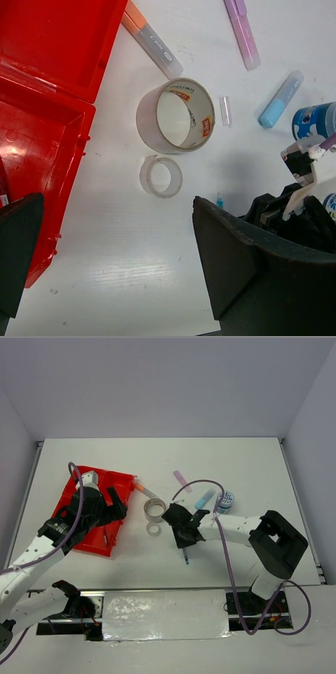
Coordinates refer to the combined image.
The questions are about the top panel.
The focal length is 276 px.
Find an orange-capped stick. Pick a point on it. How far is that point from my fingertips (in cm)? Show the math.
Where the fingertips would meet: pixel (116, 201), depth ≈ 14.9 cm
Orange-capped stick: pixel (152, 43), depth ≈ 32.9 cm
Forward = object depth − fingertip depth = 32.9 − 14.9 = 18.0 cm
Right of the fingertips ≈ 3.6 cm
Down from the fingertips ≈ -16.9 cm
Distance = √(forward² + right² + down²) = √(18.0² + 3.6² + (-16.9)²) = 25.0 cm
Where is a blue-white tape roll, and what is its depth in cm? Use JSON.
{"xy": [323, 121], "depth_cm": 39.9}
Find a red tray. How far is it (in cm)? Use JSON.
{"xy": [30, 36], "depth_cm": 28.6}
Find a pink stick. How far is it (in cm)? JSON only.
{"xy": [241, 31], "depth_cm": 38.7}
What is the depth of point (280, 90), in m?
0.423
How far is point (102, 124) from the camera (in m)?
0.321
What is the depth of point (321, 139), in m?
0.260
